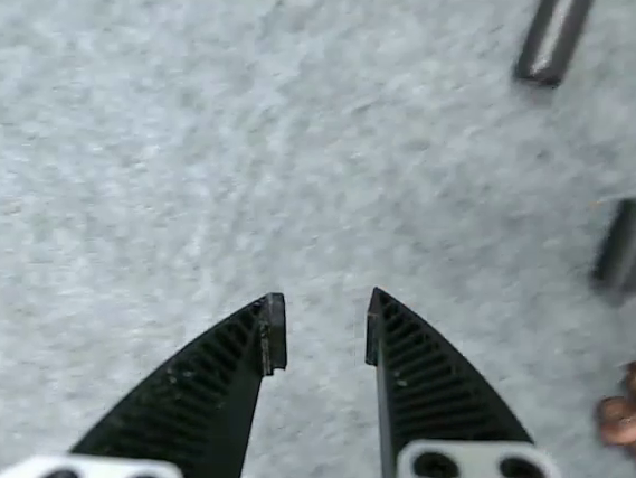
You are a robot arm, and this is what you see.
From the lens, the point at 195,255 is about 18.1 centimeters away.
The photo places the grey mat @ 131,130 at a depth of 17.3 centimeters.
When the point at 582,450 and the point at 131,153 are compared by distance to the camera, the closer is the point at 131,153.
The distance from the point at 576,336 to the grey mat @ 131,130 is 17.7 centimeters.
